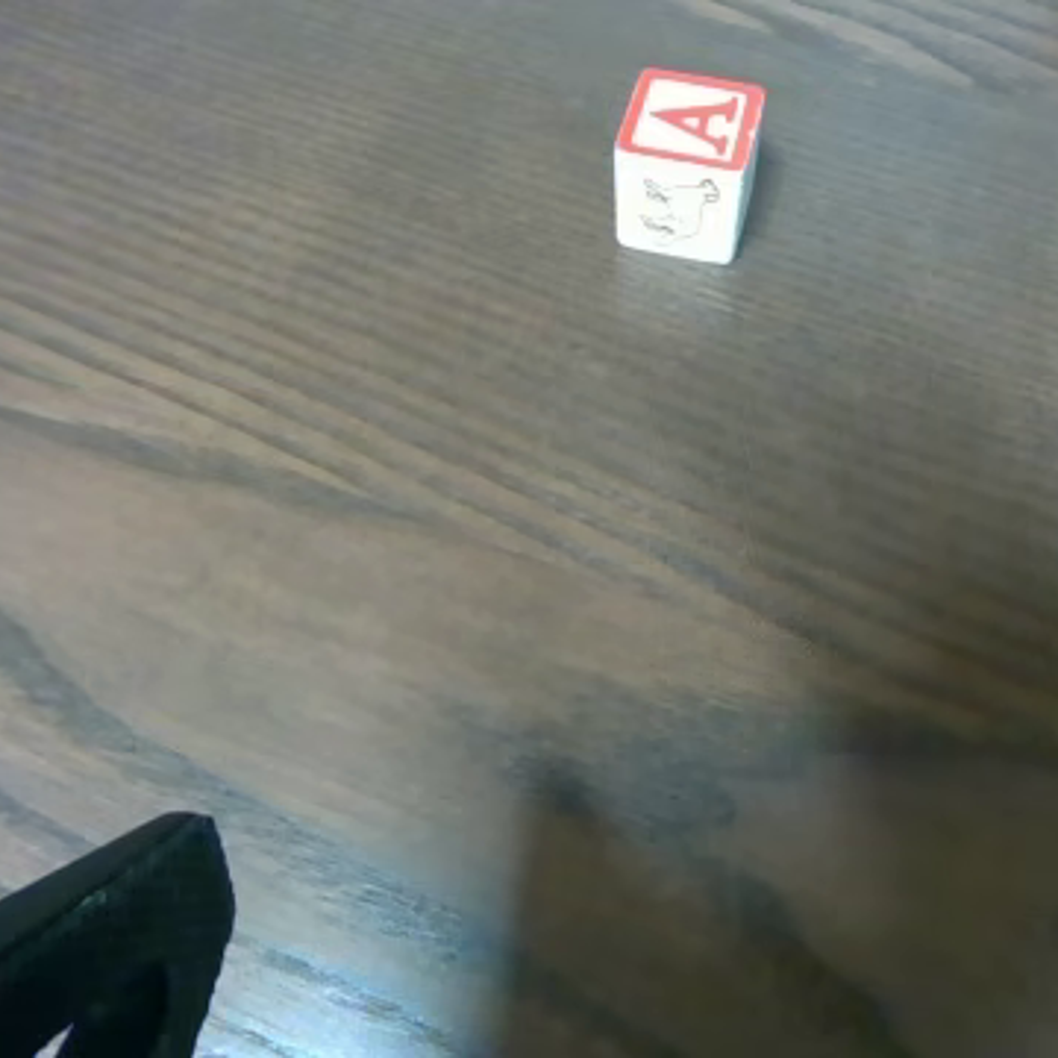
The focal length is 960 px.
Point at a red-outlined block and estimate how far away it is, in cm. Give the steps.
Position in the image: (692, 119)
Opposite edges: (629, 107), (756, 129)
Size in pixels = √((756 - 629)² + (129 - 107)²) = 129 px
Actual size ≈ 3.0 cm
Depth = focal length × actual size / size in pixels = 960 × 3.0 / 129 = 22.3 cm
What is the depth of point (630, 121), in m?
0.22
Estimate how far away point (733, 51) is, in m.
0.28
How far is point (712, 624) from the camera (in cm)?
19.7
